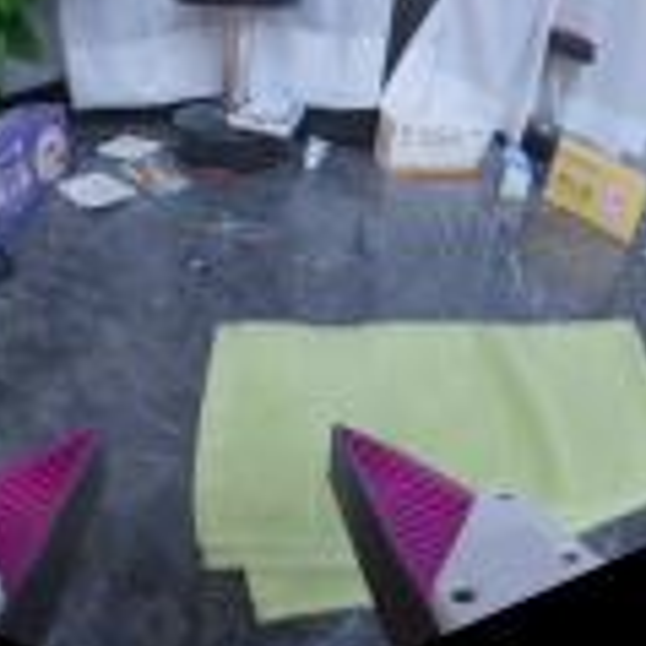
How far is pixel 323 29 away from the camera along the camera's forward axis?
0.568 metres

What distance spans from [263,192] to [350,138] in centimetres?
21.3

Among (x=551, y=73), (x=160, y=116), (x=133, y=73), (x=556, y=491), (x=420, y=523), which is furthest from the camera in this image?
(x=551, y=73)

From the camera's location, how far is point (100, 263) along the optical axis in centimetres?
40.5

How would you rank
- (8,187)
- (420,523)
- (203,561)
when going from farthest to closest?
(8,187) → (203,561) → (420,523)

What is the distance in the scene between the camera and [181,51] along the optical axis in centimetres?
58.4

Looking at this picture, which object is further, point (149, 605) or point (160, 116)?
point (160, 116)

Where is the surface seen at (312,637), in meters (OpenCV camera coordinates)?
(0.005, 0.168, 0.210)

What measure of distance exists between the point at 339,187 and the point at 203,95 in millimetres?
263

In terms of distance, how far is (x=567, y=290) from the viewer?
0.498 metres

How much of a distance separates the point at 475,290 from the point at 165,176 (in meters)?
0.387

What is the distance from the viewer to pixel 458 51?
619 mm

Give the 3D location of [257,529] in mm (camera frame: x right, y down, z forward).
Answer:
(-31, 115, 245)

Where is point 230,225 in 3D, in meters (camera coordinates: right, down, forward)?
(-0.095, -0.102, 0.484)

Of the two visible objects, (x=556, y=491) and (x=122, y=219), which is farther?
(x=122, y=219)

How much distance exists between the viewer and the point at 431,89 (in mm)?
653

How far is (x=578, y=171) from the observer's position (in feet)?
2.041

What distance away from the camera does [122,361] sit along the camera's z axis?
327 mm

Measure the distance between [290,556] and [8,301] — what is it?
30.9 centimetres

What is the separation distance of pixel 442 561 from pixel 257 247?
0.406 m

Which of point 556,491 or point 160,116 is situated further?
point 160,116

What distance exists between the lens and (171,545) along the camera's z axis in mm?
236

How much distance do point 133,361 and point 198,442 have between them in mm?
86
